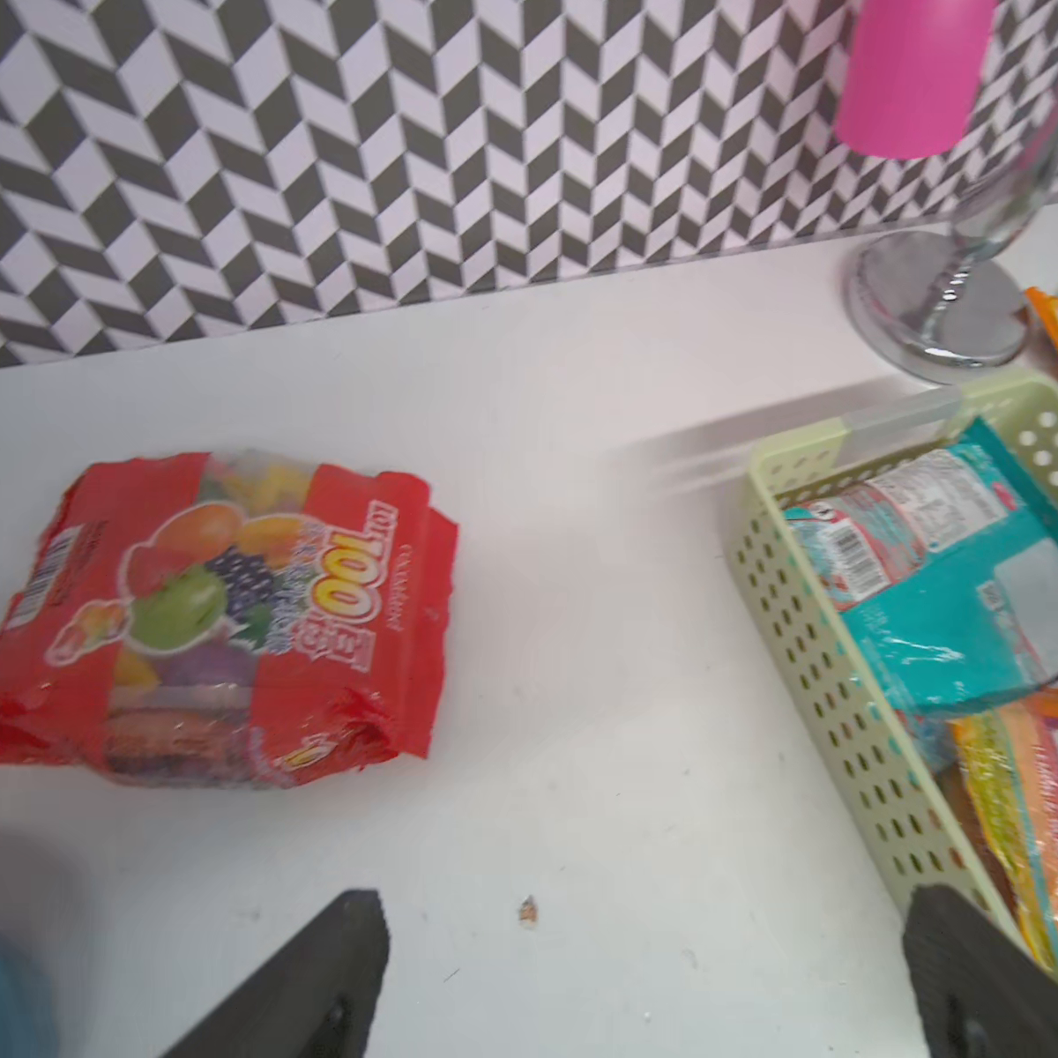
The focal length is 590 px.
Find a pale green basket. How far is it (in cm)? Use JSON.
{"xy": [805, 465], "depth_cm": 32.6}
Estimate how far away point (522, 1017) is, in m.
0.253
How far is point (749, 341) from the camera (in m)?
0.472
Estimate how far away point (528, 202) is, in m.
0.416
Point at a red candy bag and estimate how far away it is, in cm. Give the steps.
Location: (217, 644)
Edge pixels: (174, 784), (221, 455)
Apparent span = √((221 - 174)² + (784 - 455)²) = 332 px
True span ≈ 14.9 cm
Depth = focal length · true span / apparent span = 590 · 14.9 / 332 = 26.5 cm
